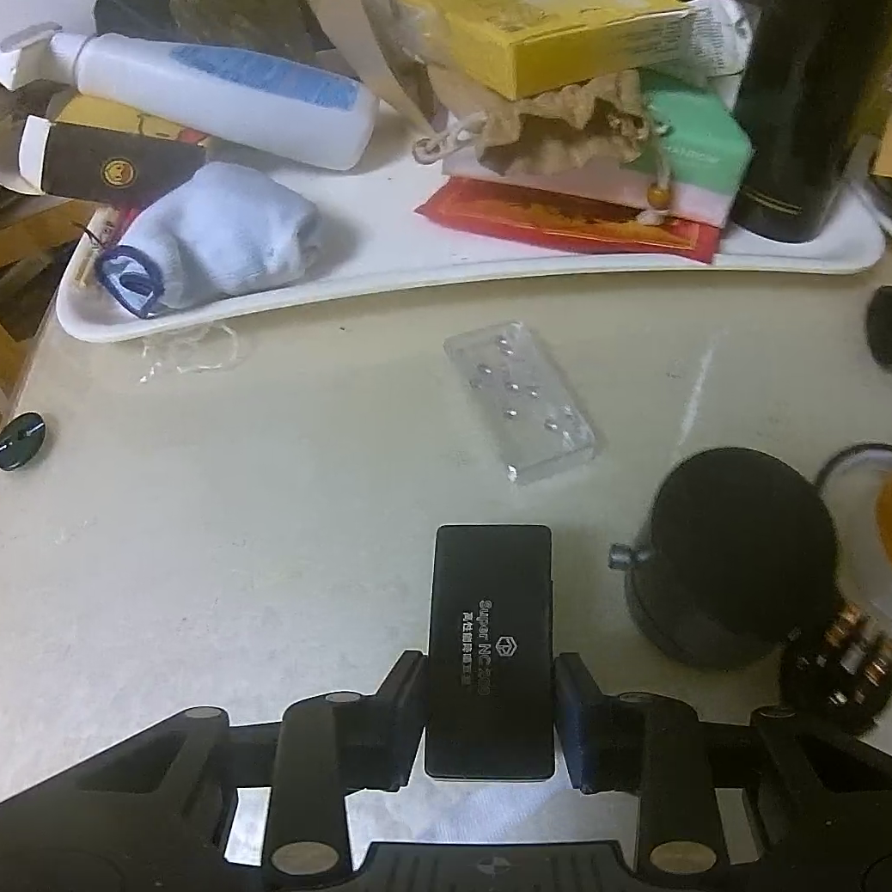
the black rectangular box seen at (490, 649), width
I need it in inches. 1.2 in
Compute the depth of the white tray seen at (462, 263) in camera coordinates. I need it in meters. 0.262 m
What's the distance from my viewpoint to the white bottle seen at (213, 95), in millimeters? 240 mm
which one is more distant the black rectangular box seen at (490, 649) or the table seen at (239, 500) the table
